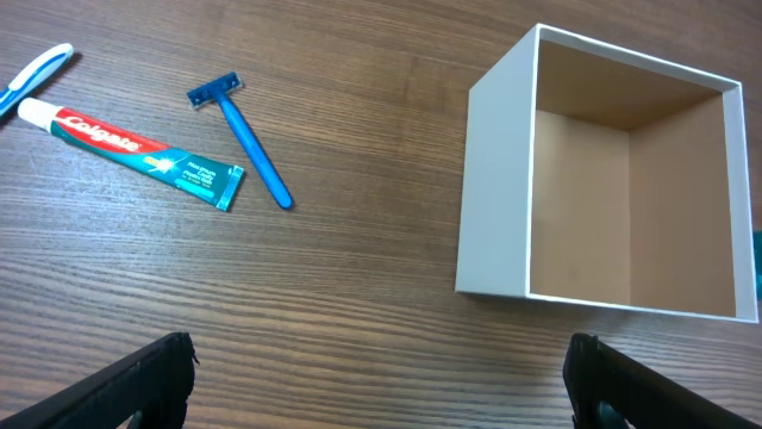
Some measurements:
> If you crop this photo from the top edge downward, is the toothpaste tube at column 203, row 176 the last of the two to be cut away, compared with the blue razor at column 212, row 91? Format: JSON
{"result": "yes"}
> If the blue razor at column 212, row 91 were slid right in the camera's view with the gripper held still, would the two get closer? Format: JSON
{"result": "yes"}
> If a flashlight at the toothbrush at column 45, row 64 were aimed straight at the toothpaste tube at column 203, row 176, which way across the photo would its beam point, right or left? Format: JSON
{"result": "right"}
> If the hand sits mid-frame, which side of it, right or left, has more room to spare because of the toothbrush at column 45, row 64? Format: JSON
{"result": "right"}
> If this picture were projected onto a translucent screen, which side would the blue razor at column 212, row 91 be on for someone watching from behind it: right or left? Format: JSON
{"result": "right"}
